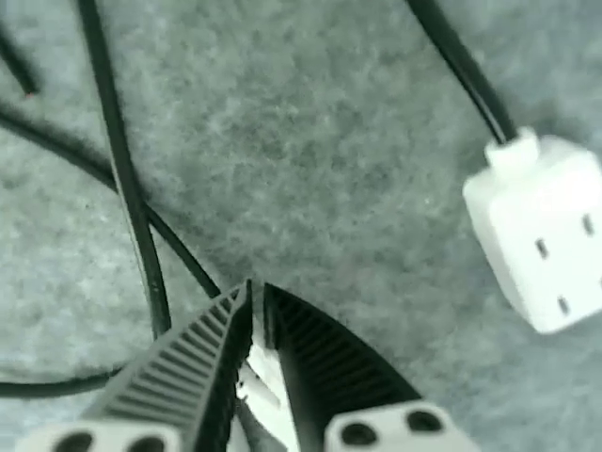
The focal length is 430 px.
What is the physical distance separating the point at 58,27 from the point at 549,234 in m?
0.123

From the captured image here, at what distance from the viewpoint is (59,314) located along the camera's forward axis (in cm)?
13.1

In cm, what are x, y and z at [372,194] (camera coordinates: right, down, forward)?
(2.2, -0.7, 11.5)

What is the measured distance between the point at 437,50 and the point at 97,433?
103mm

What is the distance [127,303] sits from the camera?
12.9 cm

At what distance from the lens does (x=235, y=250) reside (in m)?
0.122

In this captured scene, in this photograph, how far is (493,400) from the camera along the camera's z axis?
0.146 metres

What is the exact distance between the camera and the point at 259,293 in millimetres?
128

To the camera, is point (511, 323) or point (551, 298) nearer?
point (551, 298)

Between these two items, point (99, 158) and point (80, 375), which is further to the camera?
point (80, 375)

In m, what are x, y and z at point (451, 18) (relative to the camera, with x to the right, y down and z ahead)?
(0.036, -0.045, 0.096)

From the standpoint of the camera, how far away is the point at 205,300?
12.8 centimetres

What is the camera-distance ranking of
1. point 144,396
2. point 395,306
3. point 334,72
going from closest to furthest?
point 144,396 < point 334,72 < point 395,306

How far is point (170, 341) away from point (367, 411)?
0.045m

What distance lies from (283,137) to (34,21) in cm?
6.4

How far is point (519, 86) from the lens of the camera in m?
0.103

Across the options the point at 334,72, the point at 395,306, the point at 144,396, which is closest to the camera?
the point at 144,396

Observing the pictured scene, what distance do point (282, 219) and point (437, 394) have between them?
82mm

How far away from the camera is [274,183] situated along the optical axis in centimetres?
11.3

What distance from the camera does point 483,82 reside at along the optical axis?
0.101 metres

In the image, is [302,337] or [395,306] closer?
[302,337]

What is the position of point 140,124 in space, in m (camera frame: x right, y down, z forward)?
(-0.038, -0.024, 0.108)

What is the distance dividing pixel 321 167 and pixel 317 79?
0.071 feet
